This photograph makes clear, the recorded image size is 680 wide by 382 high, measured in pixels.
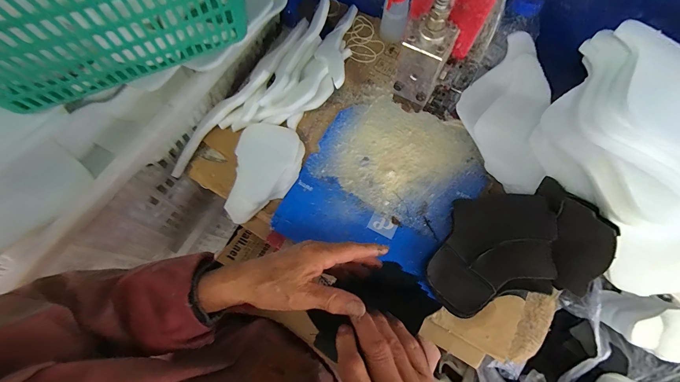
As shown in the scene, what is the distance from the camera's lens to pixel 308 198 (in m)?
0.518

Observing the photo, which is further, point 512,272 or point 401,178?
point 401,178

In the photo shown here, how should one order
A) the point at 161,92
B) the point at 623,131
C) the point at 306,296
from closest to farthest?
the point at 306,296, the point at 623,131, the point at 161,92

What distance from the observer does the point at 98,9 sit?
0.993 feet

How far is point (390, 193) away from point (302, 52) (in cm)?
31.3

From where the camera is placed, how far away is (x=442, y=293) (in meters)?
0.453

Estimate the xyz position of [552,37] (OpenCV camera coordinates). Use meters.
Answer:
(0.341, -0.246, 0.477)

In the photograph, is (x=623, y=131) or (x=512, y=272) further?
(x=512, y=272)

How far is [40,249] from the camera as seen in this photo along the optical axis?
0.397 meters

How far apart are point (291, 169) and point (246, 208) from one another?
0.323ft

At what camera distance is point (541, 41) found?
1.589ft

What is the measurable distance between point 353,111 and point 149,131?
34.4 cm

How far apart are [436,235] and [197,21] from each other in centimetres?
46.7

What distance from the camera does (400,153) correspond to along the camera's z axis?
535mm

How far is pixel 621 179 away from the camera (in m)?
0.342

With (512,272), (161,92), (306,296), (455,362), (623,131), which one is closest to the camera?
(306,296)

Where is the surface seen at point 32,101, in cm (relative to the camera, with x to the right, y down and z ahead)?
(-39.3, -11.5, 38.0)

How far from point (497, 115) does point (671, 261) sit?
11.13 inches

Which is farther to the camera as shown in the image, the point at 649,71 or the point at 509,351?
the point at 509,351

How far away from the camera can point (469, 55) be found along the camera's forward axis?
0.259 meters

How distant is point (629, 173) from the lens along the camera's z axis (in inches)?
13.25

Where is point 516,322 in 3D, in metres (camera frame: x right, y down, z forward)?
(0.276, 0.207, 0.466)

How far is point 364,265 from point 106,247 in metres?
0.479
